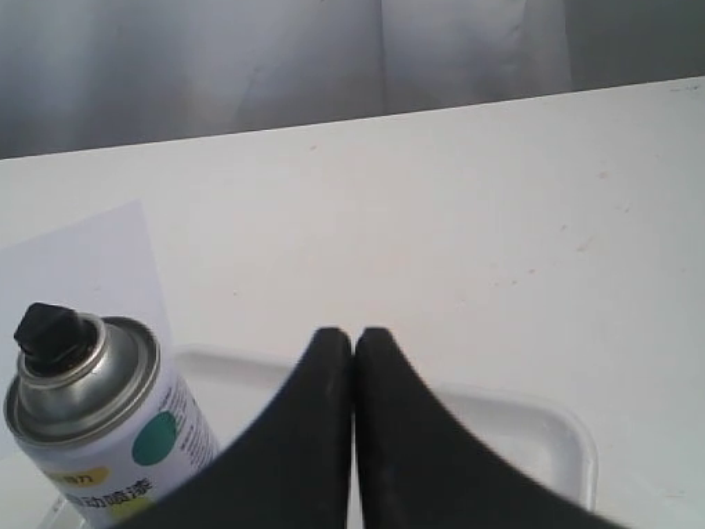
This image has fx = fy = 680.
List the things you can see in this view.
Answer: I can see a spray can, a pale tray, a white surface, a sheet of white material and dark gripper fingers.
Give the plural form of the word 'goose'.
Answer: The plural of 'goose' is 'geese'.
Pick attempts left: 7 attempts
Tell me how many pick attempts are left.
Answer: There are 7 pick attempts left.
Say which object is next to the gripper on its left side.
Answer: A spray can with a black nozzle is to the left of the gripper.
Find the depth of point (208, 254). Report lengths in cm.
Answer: about 50.1 cm
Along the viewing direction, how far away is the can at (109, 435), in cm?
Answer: about 23.9 cm
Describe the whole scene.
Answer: A dark gripper points over a pale, shallow tray on a white surface with a few faint marks. A spray can with a silver top stands at the lower left, and a grey, shiny background runs along the top.
